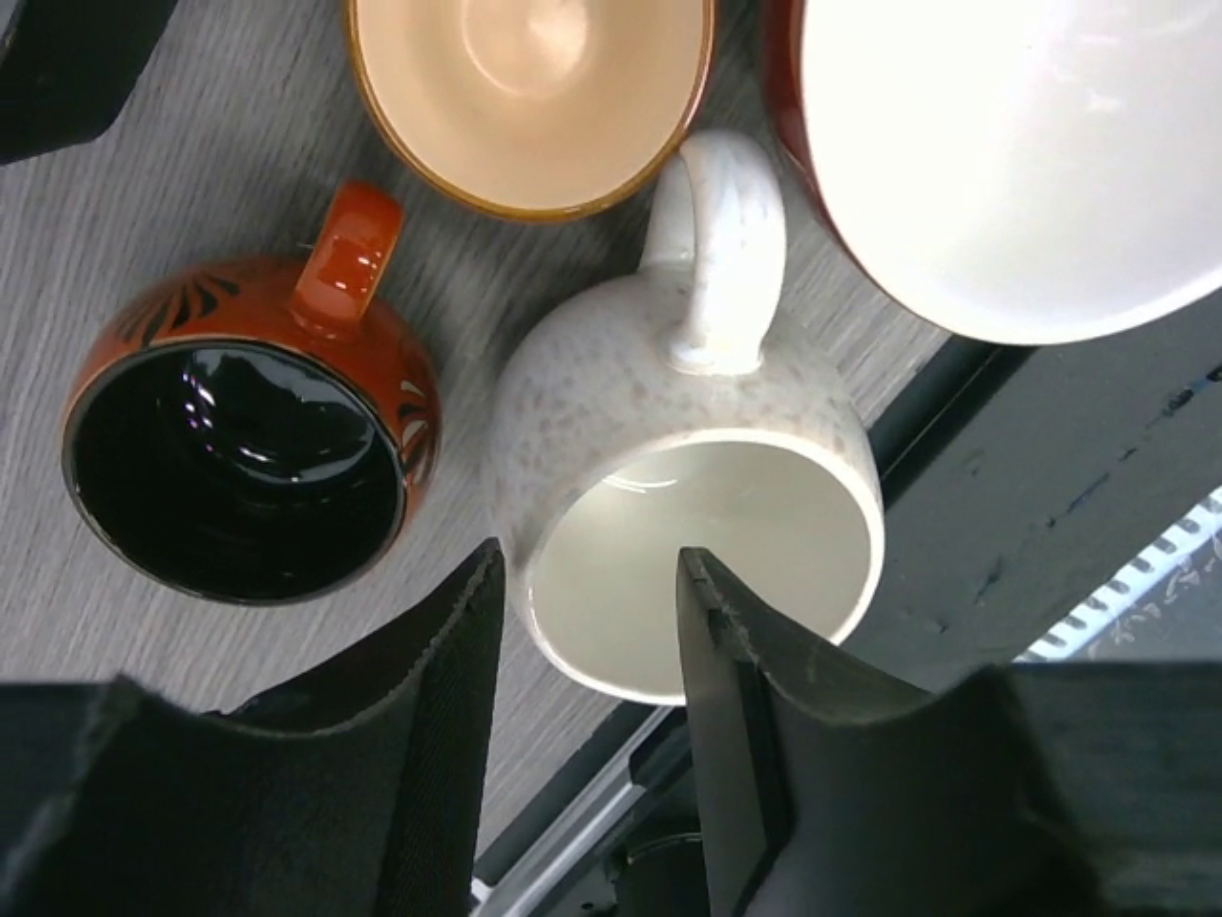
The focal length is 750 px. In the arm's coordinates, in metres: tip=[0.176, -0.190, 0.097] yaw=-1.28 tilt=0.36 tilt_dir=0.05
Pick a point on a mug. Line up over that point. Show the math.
Mug: pixel (659, 428)
Going straight down, the gripper lands at: (572, 379)
Error right in the picture ≈ 0.012 m
Error up in the picture ≈ 0.026 m, ignoring height (the point only appears below the landing spot because of the viewpoint)
Picture right, in the arm's axes = (cos(yaw), sin(yaw)) = (cos(-1.28), sin(-1.28)) = (0.287, -0.958)
Picture up, in the arm's axes = (-sin(yaw), cos(yaw)) = (0.958, 0.287)
Move = error right × picture right + error up × picture up = 0.012 × (0.287, -0.958) + 0.026 × (0.958, 0.287) = (0.028, -0.004) m
Goal = tip + move = (0.176, -0.190) + (0.028, -0.004) = (0.204, -0.194) m
Distance to move = √(0.028² + (-0.004)²) = 0.028 m
Already lined up (within 0.02 m)? 0.028 ≥ 0.02, so no
